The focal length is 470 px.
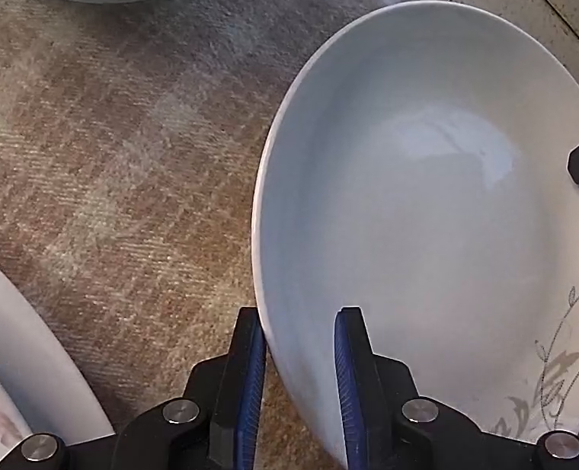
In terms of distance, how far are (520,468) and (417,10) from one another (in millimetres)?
141

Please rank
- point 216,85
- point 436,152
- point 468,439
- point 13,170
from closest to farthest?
1. point 468,439
2. point 13,170
3. point 216,85
4. point 436,152

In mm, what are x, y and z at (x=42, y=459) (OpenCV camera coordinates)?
(-41, 38, 65)

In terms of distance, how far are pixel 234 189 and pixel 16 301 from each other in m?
0.07

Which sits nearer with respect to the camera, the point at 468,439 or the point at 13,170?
the point at 468,439

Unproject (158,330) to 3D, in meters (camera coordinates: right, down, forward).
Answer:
(-0.040, 0.029, 0.136)

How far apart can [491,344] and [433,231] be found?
0.06 metres

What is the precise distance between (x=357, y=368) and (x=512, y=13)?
0.26 meters

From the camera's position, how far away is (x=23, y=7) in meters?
0.13

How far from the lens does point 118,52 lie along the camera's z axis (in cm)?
13.8

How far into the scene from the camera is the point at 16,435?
9.0cm

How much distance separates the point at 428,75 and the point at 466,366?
113 mm

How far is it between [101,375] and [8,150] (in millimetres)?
74

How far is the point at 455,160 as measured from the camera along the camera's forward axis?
0.570ft

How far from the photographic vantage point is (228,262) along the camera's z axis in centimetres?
14.5

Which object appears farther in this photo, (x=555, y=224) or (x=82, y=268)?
(x=555, y=224)

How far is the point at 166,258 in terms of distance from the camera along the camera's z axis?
140 mm

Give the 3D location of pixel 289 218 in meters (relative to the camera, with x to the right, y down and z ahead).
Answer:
(0.000, -0.005, 0.135)

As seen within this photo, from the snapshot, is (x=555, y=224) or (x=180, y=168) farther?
(x=555, y=224)

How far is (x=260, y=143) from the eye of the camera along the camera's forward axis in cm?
15.2

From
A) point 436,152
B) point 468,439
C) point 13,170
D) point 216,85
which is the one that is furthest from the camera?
point 436,152

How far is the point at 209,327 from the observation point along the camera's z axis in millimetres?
142

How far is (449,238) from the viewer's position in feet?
0.56
